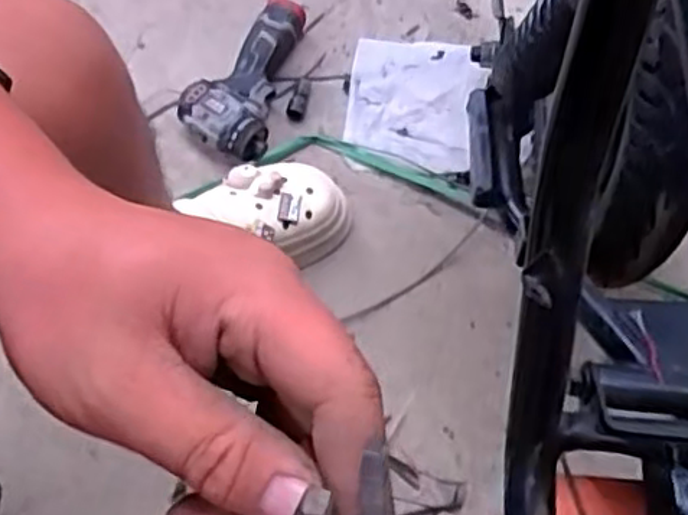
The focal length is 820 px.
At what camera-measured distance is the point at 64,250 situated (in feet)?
0.760

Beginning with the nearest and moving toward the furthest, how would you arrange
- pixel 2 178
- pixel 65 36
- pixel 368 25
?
pixel 2 178 < pixel 65 36 < pixel 368 25

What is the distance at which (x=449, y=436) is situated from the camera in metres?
0.868

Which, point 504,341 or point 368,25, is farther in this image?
point 368,25

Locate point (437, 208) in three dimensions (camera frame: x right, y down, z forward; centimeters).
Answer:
(10.6, -5.8, 95.1)

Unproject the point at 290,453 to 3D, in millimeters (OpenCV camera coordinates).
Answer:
(-14, 50, 221)

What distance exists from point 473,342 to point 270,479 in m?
0.707

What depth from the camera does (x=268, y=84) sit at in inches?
38.09

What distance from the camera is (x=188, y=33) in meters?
1.058

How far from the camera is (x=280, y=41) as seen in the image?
100.3 cm

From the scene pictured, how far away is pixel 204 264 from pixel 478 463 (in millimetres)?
681

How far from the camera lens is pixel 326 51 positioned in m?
1.025

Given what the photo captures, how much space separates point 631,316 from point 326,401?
0.429 meters

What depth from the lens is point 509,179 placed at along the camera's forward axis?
0.673 meters

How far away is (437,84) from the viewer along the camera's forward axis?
0.994 meters

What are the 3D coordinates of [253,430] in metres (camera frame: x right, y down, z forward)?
(-0.024, 0.044, 0.221)

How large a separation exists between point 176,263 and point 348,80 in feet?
2.686

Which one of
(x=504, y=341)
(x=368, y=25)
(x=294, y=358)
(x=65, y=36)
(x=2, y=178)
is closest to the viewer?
(x=294, y=358)

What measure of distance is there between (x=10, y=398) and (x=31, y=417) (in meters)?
0.030

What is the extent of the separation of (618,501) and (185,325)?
480 millimetres

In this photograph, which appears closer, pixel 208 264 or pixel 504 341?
pixel 208 264

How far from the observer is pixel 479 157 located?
26.56 inches

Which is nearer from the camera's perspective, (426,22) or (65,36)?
(65,36)
